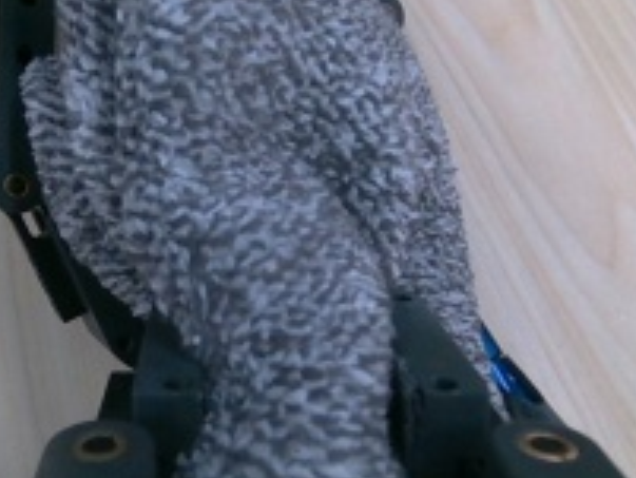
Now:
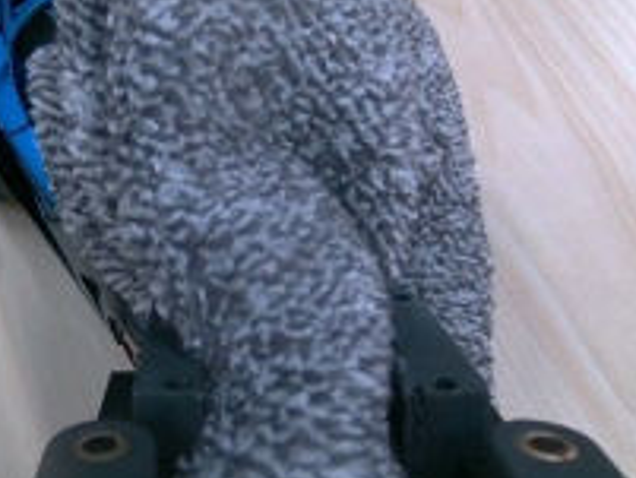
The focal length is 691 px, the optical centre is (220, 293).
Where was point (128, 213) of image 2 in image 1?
moved
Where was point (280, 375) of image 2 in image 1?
moved
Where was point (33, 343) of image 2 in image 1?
out of view
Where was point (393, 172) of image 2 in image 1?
moved
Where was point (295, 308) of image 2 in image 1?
moved
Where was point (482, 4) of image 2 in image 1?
out of view
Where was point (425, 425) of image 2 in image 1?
on the gripper
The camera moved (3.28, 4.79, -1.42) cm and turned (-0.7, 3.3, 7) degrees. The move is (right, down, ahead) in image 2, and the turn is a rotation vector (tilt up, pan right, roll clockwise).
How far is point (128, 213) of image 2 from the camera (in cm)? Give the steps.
Match in image 1: it moved, so can't triangulate
Depth by eye ≈ 9.3 cm
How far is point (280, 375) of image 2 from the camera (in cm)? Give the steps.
Match in image 1: it moved, so can't triangulate
Depth by eye ≈ 8.0 cm
